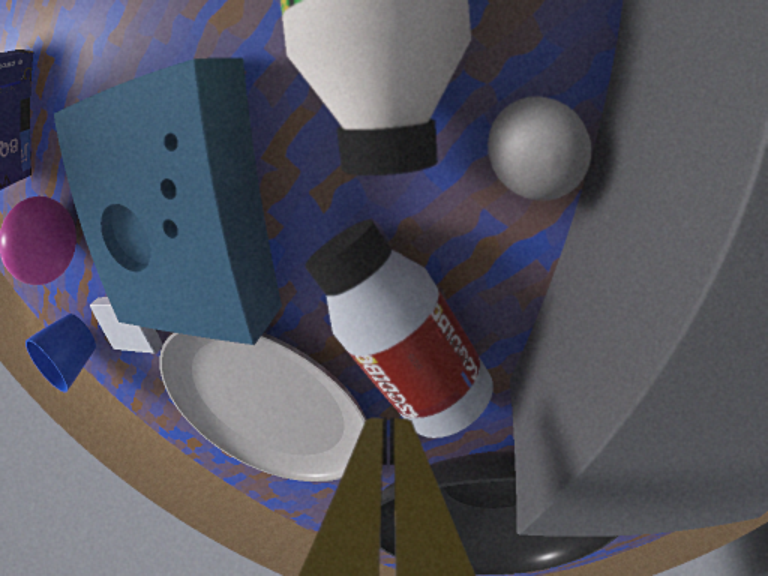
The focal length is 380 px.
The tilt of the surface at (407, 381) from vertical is 86 deg.
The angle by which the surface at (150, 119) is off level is 0 deg.
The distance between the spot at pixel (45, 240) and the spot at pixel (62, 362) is 115 millimeters.
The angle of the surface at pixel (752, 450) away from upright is 90 deg.
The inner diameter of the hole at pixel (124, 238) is 35 millimeters.
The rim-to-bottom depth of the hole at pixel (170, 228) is 6 millimeters.
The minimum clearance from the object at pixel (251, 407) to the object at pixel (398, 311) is 30 millimeters.
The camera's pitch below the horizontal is 57 deg.
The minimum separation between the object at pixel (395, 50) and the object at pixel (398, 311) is 22 millimeters.
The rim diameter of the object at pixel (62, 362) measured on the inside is 51 millimeters.
